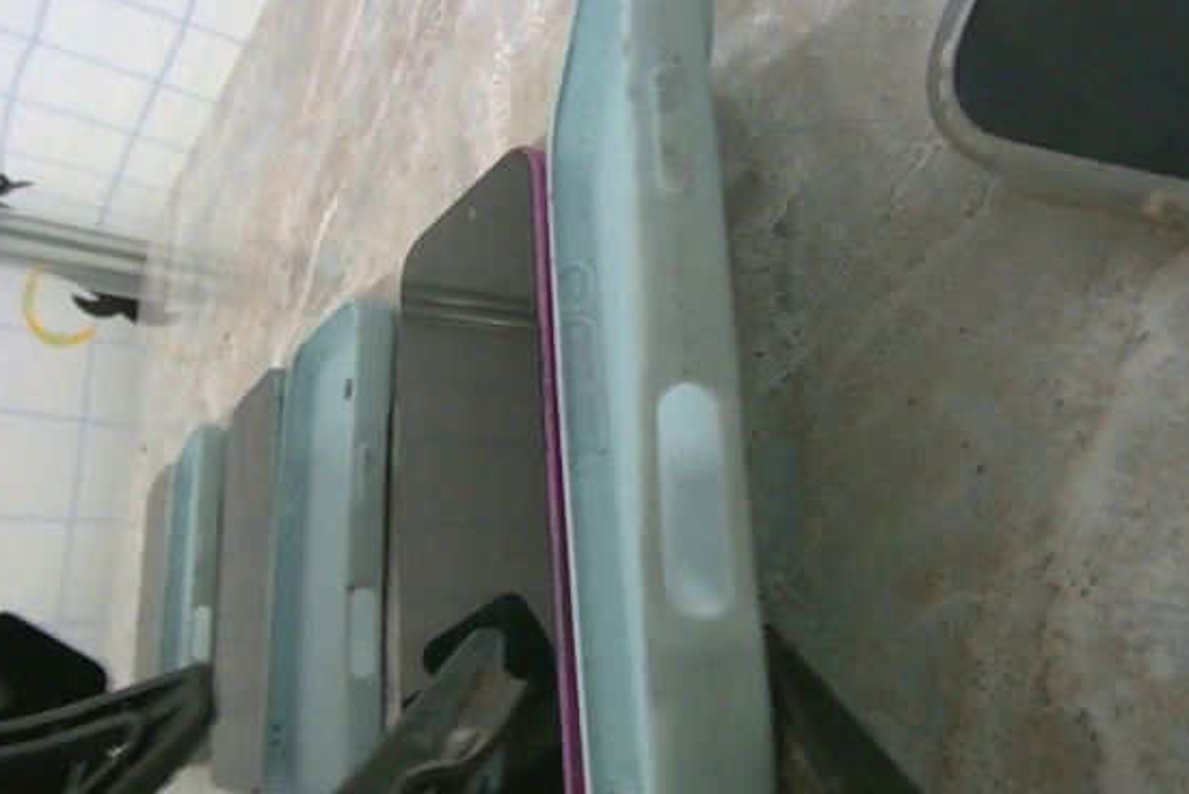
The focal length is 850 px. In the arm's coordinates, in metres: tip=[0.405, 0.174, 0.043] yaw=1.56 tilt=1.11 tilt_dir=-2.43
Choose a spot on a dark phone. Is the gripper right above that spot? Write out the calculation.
Dark phone: at (1138, 16)
Where the gripper would land: (825, 659)
Gap right in the picture ≈ 0.054 m
Gap up in the picture ≈ 0.062 m
Picture right, in the arm's axes = (cos(yaw), sin(yaw)) = (cos(1.56), sin(1.56)) = (0.011, 1.000)
Picture up, in the arm's axes = (-sin(yaw), cos(yaw)) = (-1.000, 0.011)
Move = gap right × picture right + gap up × picture up = 0.054 × (0.011, 1.000) + 0.062 × (-1.000, 0.011) = (-0.061, 0.055) m
Goal = tip + move = (0.405, 0.174) + (-0.061, 0.055) = (0.344, 0.229) m
Length of the move = √((-0.061)² + 0.055²) = 0.082 m
Lined up (within 0.02 m)? 0.082 ≥ 0.02, so no
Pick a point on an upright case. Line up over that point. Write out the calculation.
Upright case: at (653, 381)
Where the gripper would land: (825, 659)
Gap right in the picture ≈ 0.023 m, after correcting for the viewing angle (in raw pixels, the point is left of the landing spot)
Gap up in the picture ≈ 0.026 m
Picture right, in the arm's axes = (cos(yaw), sin(yaw)) = (cos(1.56), sin(1.56)) = (0.011, 1.000)
Picture up, in the arm's axes = (-sin(yaw), cos(yaw)) = (-1.000, 0.011)
Move = gap right × picture right + gap up × picture up = 0.023 × (0.011, 1.000) + 0.026 × (-1.000, 0.011) = (-0.026, 0.023) m
Goal = tip + move = (0.405, 0.174) + (-0.026, 0.023) = (0.379, 0.197) m
Length of the move = √((-0.026)² + 0.023²) = 0.035 m
Lined up already (within 0.02 m)? 0.035 ≥ 0.02, so no
